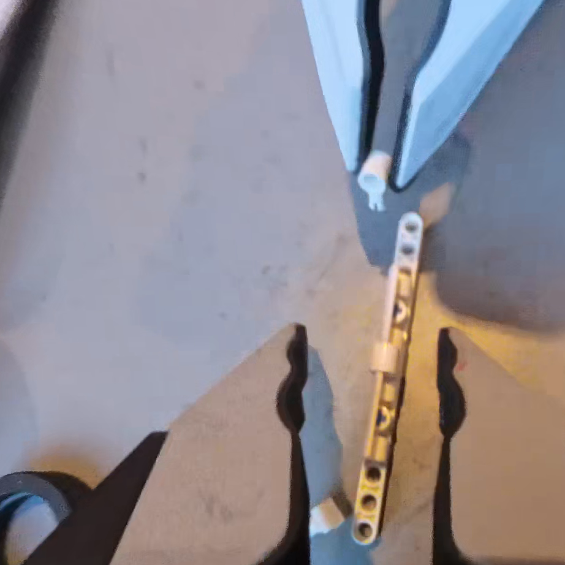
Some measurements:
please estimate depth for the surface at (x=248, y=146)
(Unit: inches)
7.9 inches
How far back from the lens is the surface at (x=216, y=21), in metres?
0.229 metres
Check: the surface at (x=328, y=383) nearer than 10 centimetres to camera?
No
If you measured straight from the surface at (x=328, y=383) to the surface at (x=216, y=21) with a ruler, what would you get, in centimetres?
15.6 centimetres
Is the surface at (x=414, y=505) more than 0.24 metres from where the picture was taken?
No
